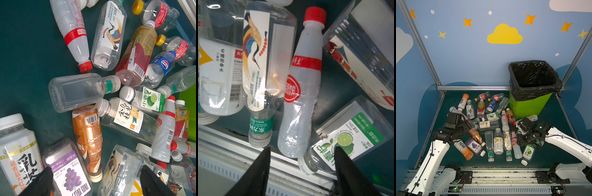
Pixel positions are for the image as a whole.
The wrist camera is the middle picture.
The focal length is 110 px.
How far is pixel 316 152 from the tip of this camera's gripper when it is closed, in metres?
0.097

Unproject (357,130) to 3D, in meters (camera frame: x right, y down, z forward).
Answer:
(0.090, 0.043, 0.159)

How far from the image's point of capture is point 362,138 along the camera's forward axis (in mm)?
161

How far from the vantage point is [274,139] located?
0.815 feet

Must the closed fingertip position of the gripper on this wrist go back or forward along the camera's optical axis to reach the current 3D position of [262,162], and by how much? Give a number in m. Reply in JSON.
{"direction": "back", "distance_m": 0.017}

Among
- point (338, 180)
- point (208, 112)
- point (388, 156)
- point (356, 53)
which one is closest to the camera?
point (338, 180)

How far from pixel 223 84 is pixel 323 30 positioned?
0.547 feet

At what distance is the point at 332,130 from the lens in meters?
0.170

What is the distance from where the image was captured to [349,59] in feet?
0.379

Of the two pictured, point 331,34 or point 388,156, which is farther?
point 388,156

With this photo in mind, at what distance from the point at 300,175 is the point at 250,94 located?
0.697ft

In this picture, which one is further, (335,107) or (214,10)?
(335,107)

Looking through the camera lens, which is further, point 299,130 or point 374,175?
point 374,175

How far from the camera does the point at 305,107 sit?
14.0 cm

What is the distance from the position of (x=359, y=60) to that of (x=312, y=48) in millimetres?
56

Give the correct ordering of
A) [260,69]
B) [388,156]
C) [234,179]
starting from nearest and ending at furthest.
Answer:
[260,69] < [388,156] < [234,179]

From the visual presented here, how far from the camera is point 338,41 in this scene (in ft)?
0.354

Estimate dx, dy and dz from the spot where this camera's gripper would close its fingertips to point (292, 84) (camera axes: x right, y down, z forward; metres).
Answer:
(-0.006, -0.060, 0.039)

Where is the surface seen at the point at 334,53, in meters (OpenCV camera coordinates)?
(0.046, -0.050, 0.128)

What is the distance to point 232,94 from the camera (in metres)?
0.169

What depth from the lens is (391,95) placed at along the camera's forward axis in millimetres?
118

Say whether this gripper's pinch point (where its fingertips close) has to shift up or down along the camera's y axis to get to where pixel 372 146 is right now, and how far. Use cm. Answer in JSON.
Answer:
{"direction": "down", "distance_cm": 2.2}

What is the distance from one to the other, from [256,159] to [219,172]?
0.316 m

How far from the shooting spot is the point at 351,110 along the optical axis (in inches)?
6.40

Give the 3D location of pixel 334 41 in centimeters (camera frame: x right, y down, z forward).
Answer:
(4.0, -5.6, 11.1)

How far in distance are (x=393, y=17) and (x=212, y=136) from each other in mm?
384

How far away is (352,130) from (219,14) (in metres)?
0.231
